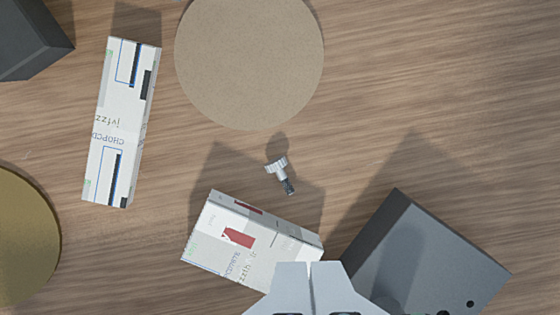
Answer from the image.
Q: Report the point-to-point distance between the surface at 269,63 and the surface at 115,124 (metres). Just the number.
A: 0.096
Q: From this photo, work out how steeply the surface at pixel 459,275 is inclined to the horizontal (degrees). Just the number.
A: 0
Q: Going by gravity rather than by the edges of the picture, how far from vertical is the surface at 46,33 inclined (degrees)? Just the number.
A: 1
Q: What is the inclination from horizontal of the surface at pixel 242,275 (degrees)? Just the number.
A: 0
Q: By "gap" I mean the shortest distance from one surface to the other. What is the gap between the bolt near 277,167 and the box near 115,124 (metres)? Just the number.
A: 0.076
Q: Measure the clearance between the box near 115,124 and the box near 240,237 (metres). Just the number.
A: 0.043
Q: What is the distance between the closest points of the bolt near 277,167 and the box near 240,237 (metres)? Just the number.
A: 0.018
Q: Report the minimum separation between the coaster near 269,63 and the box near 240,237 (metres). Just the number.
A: 0.041
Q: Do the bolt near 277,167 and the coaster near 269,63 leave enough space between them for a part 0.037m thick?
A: no
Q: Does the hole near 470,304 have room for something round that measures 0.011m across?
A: no
